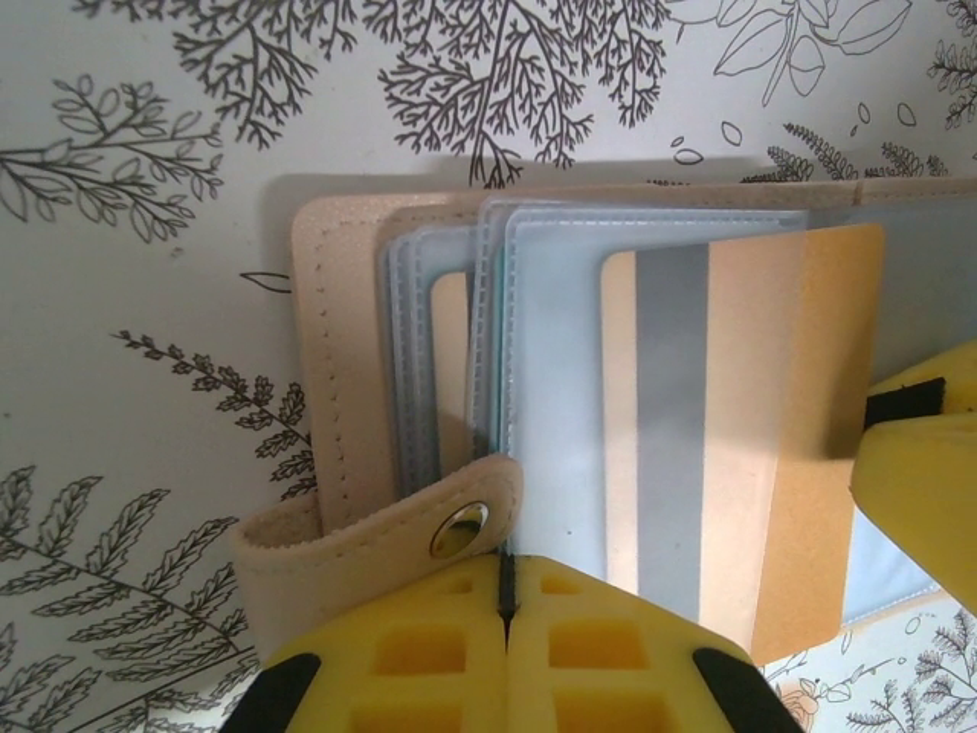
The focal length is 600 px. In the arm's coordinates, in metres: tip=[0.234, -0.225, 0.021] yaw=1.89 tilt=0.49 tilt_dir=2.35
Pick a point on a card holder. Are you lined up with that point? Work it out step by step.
Card holder: at (344, 384)
Going straight down, the gripper lands at: (479, 554)
Offset right in the image ≈ -0.021 m
Offset up in the image ≈ 0.034 m
Image right, in the arm's axes = (cos(yaw), sin(yaw)) = (cos(1.89), sin(1.89)) = (-0.314, 0.949)
Image up, in the arm's axes = (-sin(yaw), cos(yaw)) = (-0.949, -0.314)
Move = offset right × image right + offset up × image up = -0.021 × (-0.314, 0.949) + 0.034 × (-0.949, -0.314) = (-0.026, -0.031) m
New position = tip + move = (0.234, -0.225) + (-0.026, -0.031) = (0.208, -0.256) m
Length of the move = √((-0.026)² + (-0.031)²) = 0.040 m
Lined up (within 0.02 m)? 0.040 ≥ 0.02, so no
